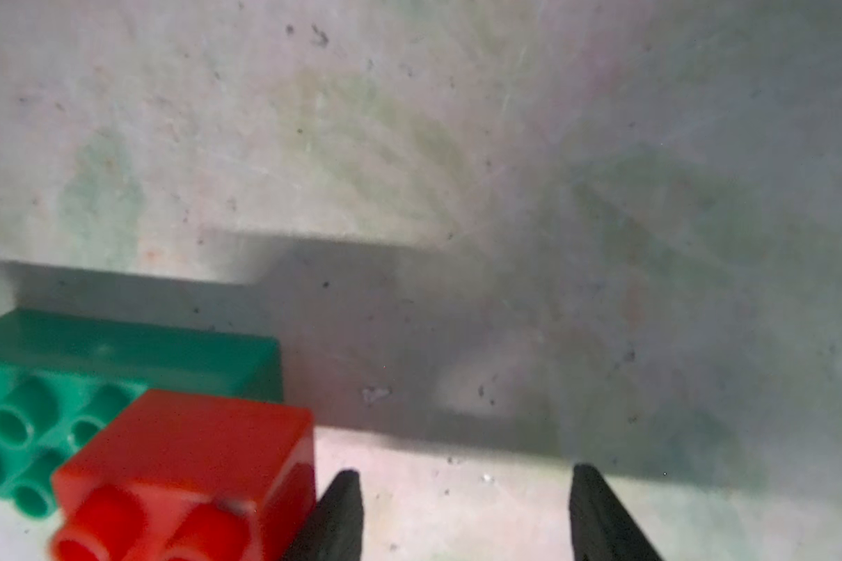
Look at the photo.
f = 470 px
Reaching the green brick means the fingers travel 3.1 in left, 0.9 in up and 0.1 in forward.
